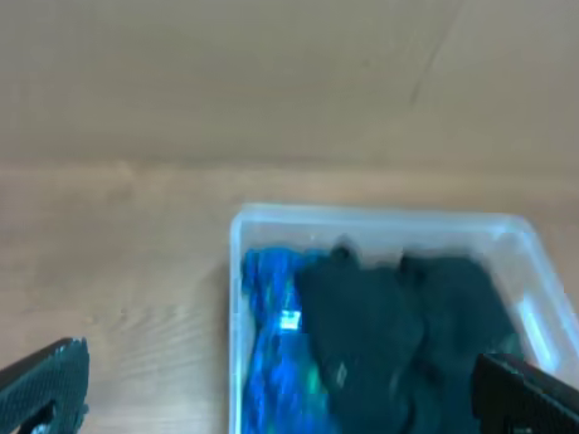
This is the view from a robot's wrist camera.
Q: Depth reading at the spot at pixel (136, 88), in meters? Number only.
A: 0.563
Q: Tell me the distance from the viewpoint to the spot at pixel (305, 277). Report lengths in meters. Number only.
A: 0.436
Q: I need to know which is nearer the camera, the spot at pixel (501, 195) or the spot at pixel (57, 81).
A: spot at pixel (57, 81)
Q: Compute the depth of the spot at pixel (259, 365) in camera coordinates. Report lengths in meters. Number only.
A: 0.398
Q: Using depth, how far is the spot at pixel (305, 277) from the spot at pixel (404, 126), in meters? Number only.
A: 0.382
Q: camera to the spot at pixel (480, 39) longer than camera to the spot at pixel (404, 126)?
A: No.
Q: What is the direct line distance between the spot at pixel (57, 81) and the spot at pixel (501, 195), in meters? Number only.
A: 0.756
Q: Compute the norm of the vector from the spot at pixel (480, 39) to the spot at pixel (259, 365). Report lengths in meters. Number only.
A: 0.528
